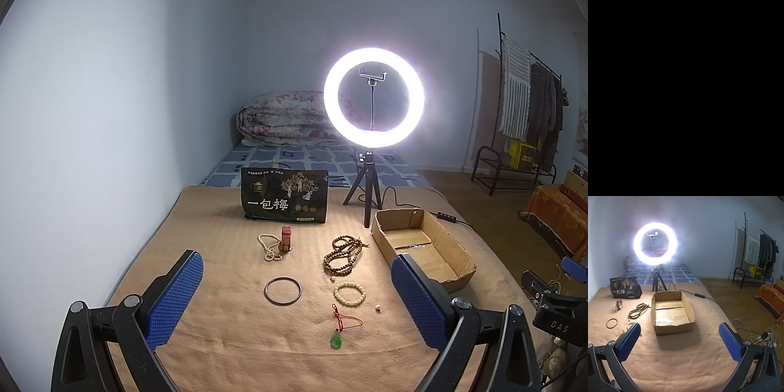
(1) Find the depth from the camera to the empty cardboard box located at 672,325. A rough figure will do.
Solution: It's roughly 31 centimeters from the lens.
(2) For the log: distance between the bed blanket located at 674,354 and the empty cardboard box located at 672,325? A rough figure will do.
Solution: 11 centimeters
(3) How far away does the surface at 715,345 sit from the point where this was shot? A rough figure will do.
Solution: Looks like 31 centimeters.
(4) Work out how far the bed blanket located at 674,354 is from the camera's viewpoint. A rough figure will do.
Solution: About 27 centimeters from the camera.
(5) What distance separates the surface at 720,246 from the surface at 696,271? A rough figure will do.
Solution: Straight line: 79 centimeters.
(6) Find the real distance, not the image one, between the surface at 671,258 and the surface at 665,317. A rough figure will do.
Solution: ~104 centimeters
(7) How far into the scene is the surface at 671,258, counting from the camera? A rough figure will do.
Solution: The depth is 125 centimeters.
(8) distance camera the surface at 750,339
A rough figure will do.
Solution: About 64 centimeters.
